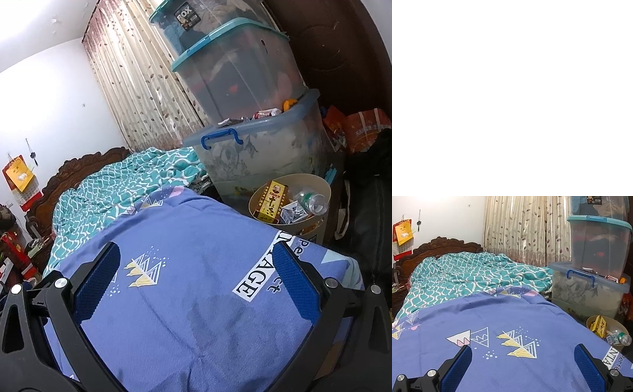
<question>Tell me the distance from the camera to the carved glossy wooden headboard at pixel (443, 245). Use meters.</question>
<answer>1.988 m</answer>
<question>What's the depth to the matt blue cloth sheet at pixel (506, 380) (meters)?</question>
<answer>0.235 m</answer>
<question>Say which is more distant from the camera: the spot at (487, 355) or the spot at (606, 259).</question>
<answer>The spot at (606, 259)</answer>
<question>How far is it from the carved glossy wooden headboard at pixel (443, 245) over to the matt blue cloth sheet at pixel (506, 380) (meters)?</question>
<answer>2.409 m</answer>
